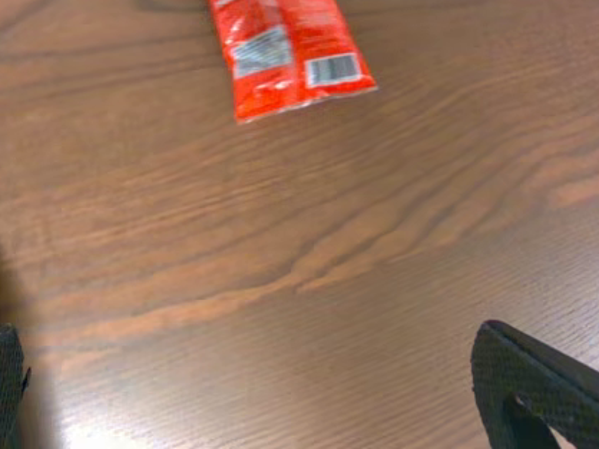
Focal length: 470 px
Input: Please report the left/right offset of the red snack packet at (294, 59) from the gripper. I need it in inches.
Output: right: 1.5
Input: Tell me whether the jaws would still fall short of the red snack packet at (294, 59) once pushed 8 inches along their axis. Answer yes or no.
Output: Yes
